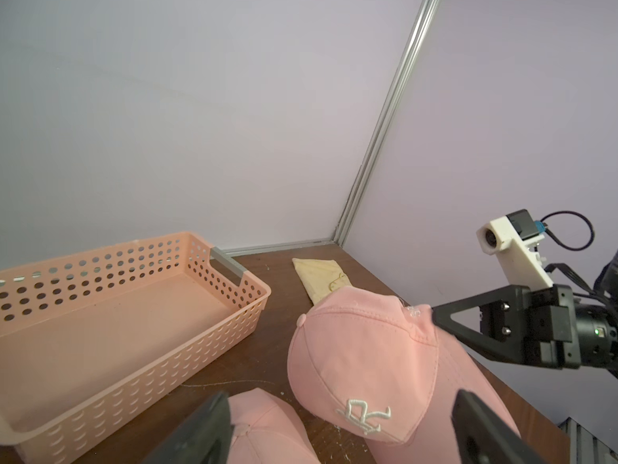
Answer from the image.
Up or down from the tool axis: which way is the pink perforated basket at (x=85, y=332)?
down
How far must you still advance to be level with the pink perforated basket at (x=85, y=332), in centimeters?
20.5 centimeters
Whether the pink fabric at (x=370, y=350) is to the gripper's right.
yes
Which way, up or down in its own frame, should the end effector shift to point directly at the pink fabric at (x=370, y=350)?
down
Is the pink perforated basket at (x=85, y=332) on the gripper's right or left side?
left
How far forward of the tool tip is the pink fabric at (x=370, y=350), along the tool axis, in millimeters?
100 millimeters
